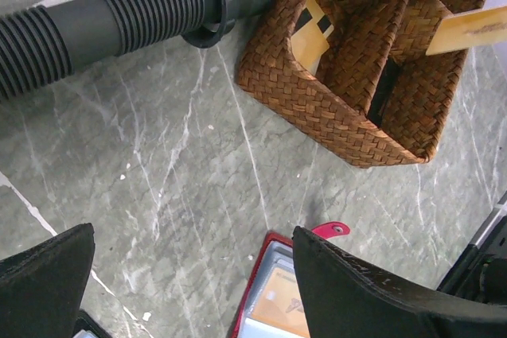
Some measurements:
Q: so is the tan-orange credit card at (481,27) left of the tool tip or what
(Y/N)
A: N
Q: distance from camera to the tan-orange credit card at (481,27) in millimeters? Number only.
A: 233
